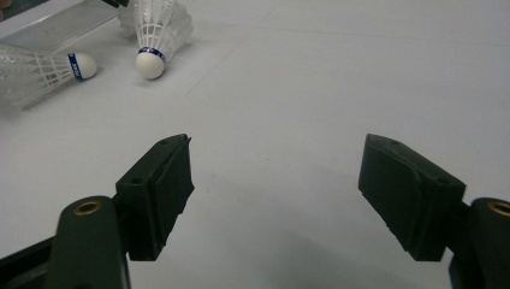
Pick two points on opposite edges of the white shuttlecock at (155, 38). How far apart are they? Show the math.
Physical size: about 5.2 cm
Edge pixels: (138, 39), (189, 37)
Apparent size = sqrt((189 - 138)^2 + (39 - 37)^2) = 51 px
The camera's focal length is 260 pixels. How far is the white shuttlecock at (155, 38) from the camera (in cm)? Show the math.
Distance = focal length * physical size / apparent size = 260 * 5.2 / 51 = 26.5 cm
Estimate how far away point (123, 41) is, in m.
0.329
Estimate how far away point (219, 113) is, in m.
0.203
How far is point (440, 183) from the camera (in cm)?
6.6
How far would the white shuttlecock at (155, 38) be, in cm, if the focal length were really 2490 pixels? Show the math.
Distance = focal length * physical size / apparent size = 2490 * 5.2 / 51 = 253.9 cm
